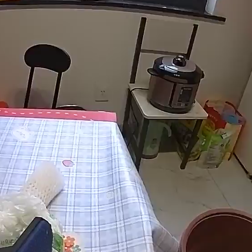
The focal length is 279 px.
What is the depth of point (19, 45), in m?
1.35
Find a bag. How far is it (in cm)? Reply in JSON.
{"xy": [4, 216], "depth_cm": 37.1}
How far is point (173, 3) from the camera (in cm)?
163.5
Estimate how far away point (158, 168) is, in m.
1.78
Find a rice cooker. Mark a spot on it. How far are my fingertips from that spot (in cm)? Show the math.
Where the fingertips would meet: at (164, 214), depth ≈ 12.9 cm
Rice cooker: at (175, 83), depth ≈ 140.3 cm
Ahead = object depth - fingertip depth = 140.3 - 12.9 = 127.4 cm
Right of the fingertips ≈ 6.9 cm
Down from the fingertips ≈ -31.7 cm
Straight-line distance = sqrt(ahead^2 + right^2 + down^2) = sqrt(127.4^2 + 6.9^2 + (-31.7)^2) = 131.5 cm
